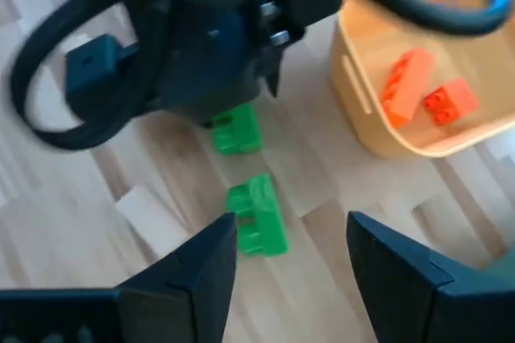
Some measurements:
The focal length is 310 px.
Query: Should the TCP slide left or right to align with the orange bin seen at <501, 69>?
Result: right
Query: How far in the gripper's pointing direction does the orange bin seen at <501, 69> lie beyond the fingertips?
Result: ~22.4 cm
Query: Looking at the wrist camera feed, what's the up/down separation between the orange bin seen at <501, 69> and the gripper's pointing line?
Result: 4.5 cm up
